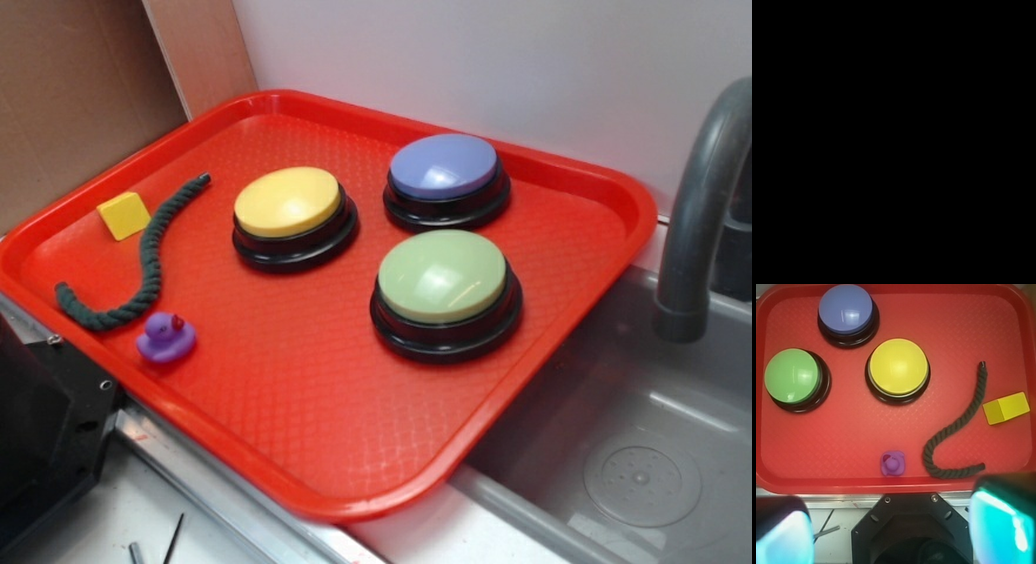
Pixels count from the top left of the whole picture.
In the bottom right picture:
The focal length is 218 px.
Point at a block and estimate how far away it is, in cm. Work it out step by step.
Pixel: (1006, 408)
Endpoints: (985, 415), (1027, 401)
Size in pixels = √((1027 - 985)² + (415 - 401)²) = 44 px
True size ≈ 6.5 cm
Distance = focal length · true size / size in pixels = 218 · 6.5 / 44 = 32.2 cm
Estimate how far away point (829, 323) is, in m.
0.275
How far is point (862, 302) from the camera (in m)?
0.278
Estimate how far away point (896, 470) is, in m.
0.292
